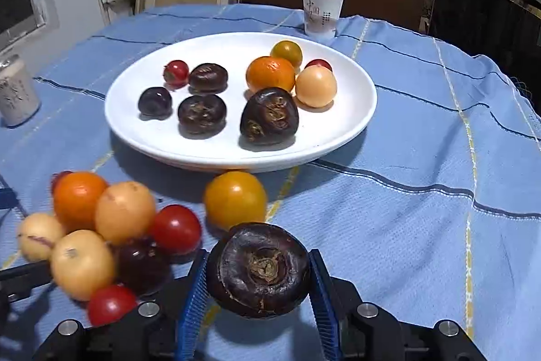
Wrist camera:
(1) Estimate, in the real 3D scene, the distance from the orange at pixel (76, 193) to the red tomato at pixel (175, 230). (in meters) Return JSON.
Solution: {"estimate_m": 0.07}
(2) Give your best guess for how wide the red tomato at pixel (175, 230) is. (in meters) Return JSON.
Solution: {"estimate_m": 0.03}
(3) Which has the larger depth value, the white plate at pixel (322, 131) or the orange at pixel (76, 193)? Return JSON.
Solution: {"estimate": "white plate"}
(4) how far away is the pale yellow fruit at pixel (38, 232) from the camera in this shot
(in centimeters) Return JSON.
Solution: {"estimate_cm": 14}
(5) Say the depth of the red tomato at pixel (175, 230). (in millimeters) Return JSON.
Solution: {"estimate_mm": 151}
